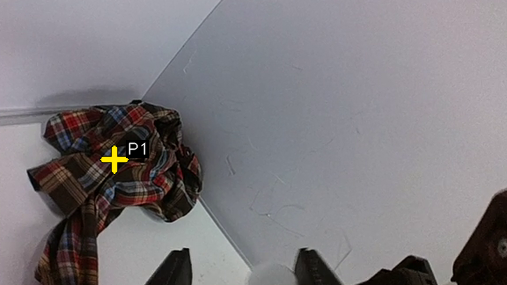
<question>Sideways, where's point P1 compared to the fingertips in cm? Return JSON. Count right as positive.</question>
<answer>{"right_cm": -22.7}</answer>
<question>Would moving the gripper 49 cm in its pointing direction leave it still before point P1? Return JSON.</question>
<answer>{"value": false}</answer>
